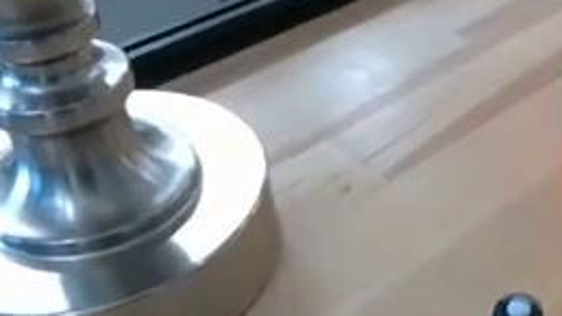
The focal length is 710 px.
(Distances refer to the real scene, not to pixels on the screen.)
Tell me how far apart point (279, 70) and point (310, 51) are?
2.5cm

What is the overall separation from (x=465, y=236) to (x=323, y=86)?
13.0cm

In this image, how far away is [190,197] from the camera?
10.14 inches

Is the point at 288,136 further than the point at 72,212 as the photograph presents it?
Yes

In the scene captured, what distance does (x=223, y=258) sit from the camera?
0.244 meters

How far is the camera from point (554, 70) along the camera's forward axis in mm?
362

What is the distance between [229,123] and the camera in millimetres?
294

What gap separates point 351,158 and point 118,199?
0.369 feet

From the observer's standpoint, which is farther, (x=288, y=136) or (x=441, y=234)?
(x=288, y=136)

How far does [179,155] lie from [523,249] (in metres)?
0.134

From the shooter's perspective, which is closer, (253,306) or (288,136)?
(253,306)

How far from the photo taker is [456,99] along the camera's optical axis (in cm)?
35.0

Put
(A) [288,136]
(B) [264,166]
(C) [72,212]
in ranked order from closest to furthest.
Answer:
(C) [72,212] < (B) [264,166] < (A) [288,136]

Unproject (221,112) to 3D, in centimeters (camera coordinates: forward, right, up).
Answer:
(30.3, -2.3, 1.8)

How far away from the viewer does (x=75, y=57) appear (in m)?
0.236

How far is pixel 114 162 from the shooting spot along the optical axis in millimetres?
254

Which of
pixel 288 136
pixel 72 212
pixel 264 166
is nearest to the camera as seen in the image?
pixel 72 212

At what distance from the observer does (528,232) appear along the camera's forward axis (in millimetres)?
268

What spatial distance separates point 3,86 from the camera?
234 mm

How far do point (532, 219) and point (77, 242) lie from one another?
0.560 ft

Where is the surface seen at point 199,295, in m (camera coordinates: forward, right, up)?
(0.245, -0.027, -0.047)

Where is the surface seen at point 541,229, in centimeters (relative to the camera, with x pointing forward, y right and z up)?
(26.9, 10.4, -2.8)
